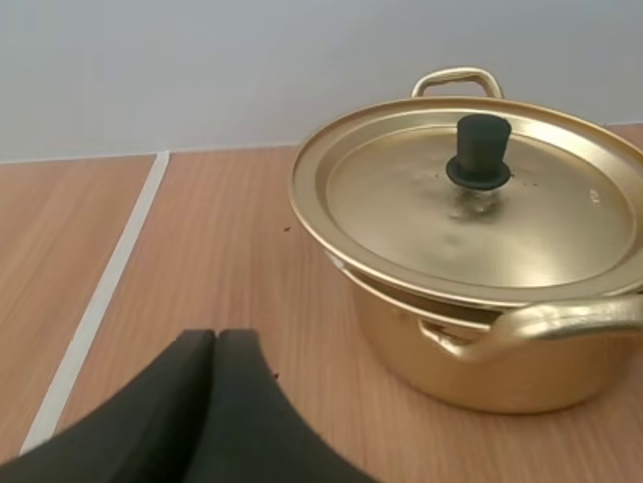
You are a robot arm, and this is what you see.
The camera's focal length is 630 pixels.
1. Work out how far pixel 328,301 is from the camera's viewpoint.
13.1 in
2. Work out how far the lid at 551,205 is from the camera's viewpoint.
10.3 in
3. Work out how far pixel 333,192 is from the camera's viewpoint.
11.1 in
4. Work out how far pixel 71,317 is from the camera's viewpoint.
13.2 in
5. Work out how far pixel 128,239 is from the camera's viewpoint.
15.5 in
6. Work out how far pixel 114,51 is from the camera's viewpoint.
17.3 in
